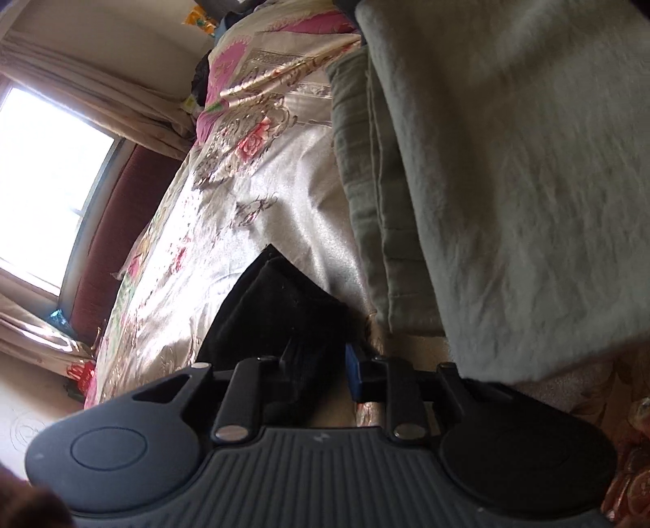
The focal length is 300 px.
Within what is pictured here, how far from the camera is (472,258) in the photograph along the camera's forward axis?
0.079 m

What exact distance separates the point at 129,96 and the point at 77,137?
22.43 inches

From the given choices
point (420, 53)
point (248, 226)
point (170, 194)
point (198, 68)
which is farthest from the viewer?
point (198, 68)

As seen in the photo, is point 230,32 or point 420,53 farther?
point 230,32

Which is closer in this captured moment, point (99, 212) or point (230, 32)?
point (230, 32)

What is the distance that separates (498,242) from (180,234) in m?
0.601

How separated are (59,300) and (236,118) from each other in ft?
7.416

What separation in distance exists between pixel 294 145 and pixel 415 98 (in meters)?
0.255

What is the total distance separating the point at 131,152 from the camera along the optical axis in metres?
1.663

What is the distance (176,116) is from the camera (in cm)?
162.6

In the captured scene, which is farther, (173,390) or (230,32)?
(230,32)

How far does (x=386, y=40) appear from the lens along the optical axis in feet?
0.332

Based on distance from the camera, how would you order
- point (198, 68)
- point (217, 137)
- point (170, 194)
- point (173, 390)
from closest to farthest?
point (173, 390)
point (217, 137)
point (170, 194)
point (198, 68)

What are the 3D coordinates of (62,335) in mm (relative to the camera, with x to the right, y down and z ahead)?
(-1976, 483, 1662)

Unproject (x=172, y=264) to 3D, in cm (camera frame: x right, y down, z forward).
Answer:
(-28.8, -1.6, 54.2)

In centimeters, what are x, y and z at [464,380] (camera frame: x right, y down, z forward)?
(4.1, 3.1, 7.5)

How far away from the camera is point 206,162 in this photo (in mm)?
587

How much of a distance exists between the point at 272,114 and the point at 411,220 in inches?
15.44

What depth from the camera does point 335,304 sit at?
15.7 cm

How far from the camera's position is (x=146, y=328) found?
522 mm

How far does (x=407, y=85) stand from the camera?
0.096 meters

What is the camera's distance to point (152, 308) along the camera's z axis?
0.533 metres

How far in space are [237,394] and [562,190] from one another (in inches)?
4.04
